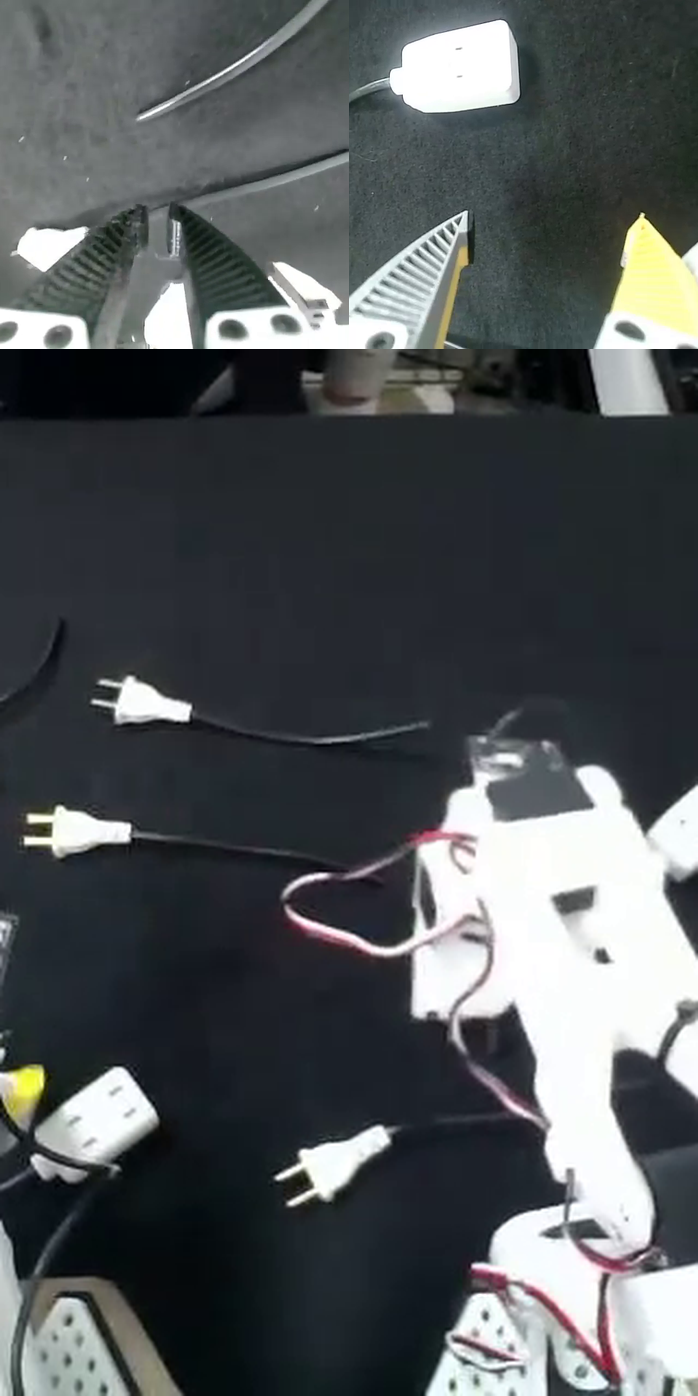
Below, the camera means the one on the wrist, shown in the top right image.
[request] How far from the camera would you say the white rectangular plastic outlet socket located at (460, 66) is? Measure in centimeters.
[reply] I'd estimate 11.7 cm.
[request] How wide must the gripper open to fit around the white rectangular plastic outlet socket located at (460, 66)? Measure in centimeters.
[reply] About 2.9 cm, judging by the image.
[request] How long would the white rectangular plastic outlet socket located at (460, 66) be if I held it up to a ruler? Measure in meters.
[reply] About 0.051 m.
